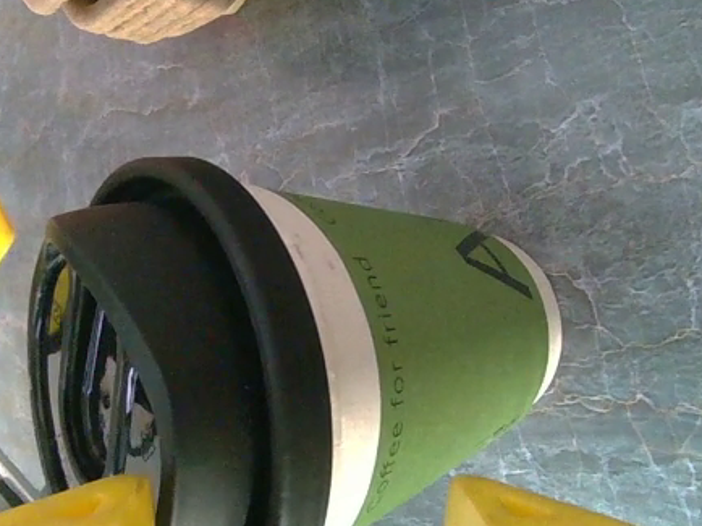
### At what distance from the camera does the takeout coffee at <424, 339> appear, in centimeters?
It's roughly 11.9 centimeters from the lens.

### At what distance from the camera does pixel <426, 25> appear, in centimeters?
It's roughly 21.0 centimeters from the lens.

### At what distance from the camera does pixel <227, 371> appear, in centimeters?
It's roughly 9.1 centimeters from the lens.

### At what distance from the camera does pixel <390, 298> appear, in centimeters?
It's roughly 11.5 centimeters from the lens.

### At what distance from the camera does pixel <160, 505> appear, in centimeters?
It's roughly 8.8 centimeters from the lens.

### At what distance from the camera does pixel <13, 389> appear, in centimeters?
It's roughly 49.0 centimeters from the lens.

